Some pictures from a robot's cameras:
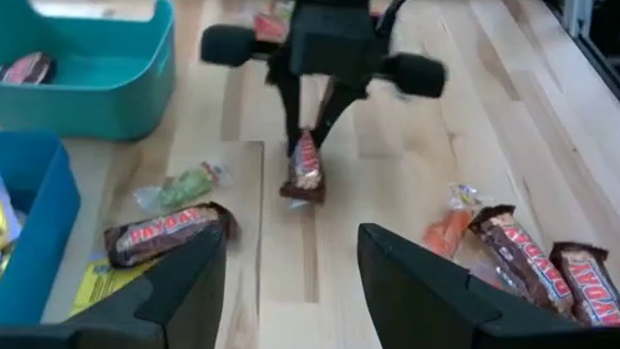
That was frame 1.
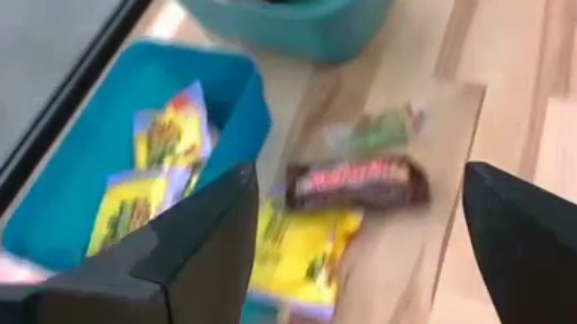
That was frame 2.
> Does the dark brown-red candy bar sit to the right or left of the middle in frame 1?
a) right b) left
b)
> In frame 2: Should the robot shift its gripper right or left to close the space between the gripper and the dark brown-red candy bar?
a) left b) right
b)
